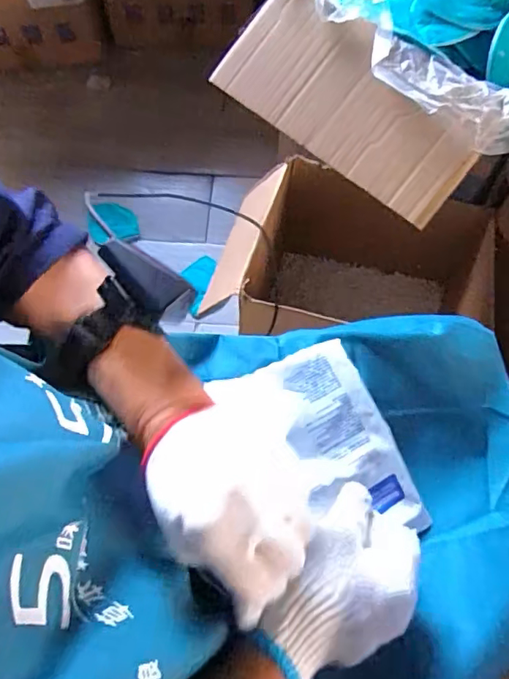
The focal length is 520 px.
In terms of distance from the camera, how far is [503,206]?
0.720m

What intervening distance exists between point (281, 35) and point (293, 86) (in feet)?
0.262

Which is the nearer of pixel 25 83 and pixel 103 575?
pixel 103 575

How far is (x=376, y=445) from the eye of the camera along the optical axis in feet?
1.608

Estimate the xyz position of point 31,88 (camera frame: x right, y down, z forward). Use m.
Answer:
(-0.603, -0.688, 1.324)

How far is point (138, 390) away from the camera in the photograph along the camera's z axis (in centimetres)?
34.3

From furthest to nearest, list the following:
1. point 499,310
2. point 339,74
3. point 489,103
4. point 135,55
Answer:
point 135,55 → point 499,310 → point 339,74 → point 489,103

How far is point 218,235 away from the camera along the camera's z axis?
118.3 centimetres

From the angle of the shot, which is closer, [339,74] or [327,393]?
[327,393]

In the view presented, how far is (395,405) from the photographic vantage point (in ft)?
1.702

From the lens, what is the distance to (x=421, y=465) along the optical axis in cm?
50.8

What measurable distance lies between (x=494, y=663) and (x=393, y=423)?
191 mm

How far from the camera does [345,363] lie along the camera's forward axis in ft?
1.656

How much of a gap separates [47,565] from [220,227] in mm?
969

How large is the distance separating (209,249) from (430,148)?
669 mm

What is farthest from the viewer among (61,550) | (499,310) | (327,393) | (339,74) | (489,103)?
(499,310)

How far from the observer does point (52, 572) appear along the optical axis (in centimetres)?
28.3

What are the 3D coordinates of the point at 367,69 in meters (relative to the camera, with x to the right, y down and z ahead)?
(0.154, -0.371, 0.651)

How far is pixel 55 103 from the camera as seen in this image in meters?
1.352

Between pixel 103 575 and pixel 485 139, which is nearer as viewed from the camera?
pixel 103 575

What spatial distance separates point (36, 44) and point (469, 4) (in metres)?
1.086

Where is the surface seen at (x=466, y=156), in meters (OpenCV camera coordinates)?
(0.259, -0.228, 0.598)

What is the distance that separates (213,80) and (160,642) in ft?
2.228
